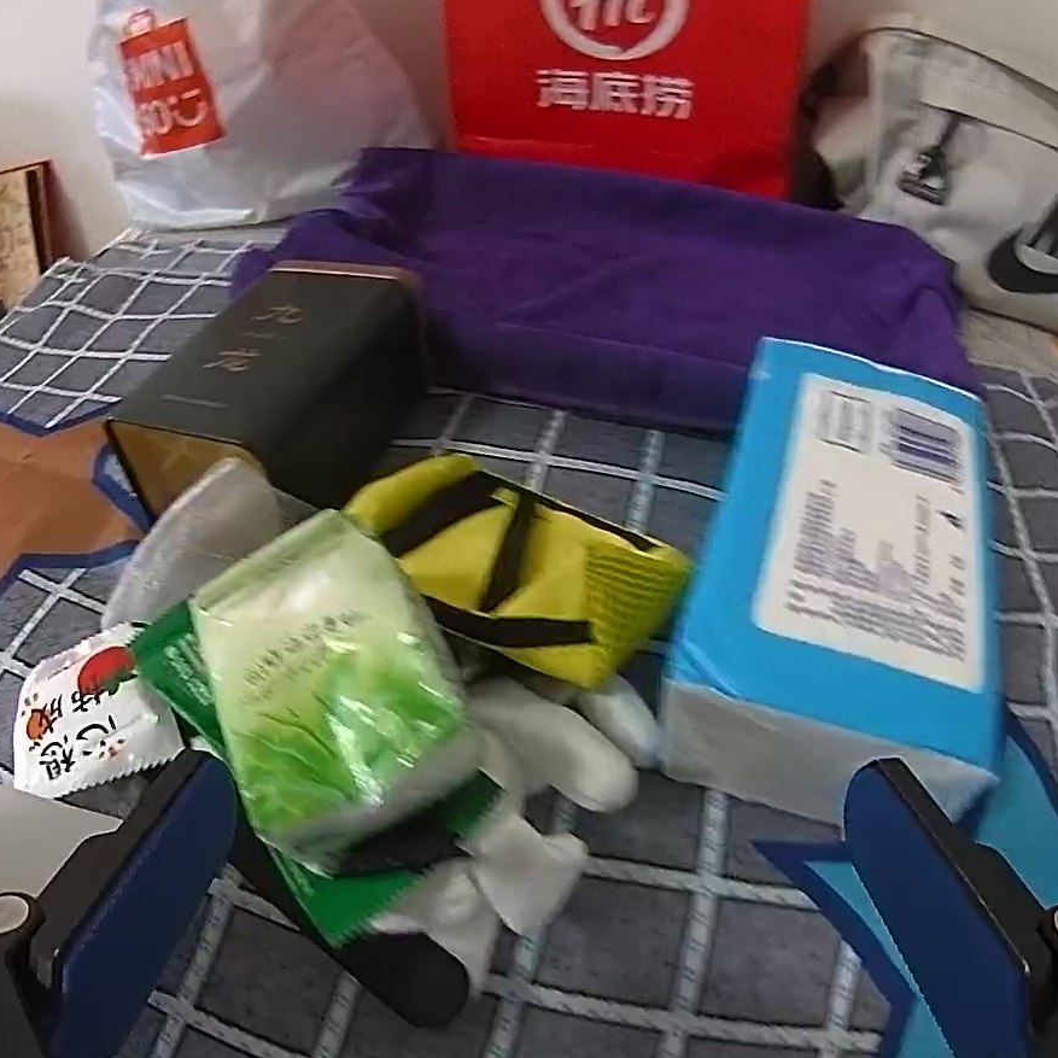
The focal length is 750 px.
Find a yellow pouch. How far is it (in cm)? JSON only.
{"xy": [537, 573], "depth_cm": 22.4}
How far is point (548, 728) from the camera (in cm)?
18.8
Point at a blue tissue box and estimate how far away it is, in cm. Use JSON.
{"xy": [851, 573], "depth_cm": 18.8}
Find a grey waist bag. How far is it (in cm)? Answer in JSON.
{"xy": [1056, 211], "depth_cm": 33.6}
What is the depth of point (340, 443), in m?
0.265
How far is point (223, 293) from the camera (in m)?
0.405
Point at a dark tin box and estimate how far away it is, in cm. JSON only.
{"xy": [284, 380], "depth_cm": 23.9}
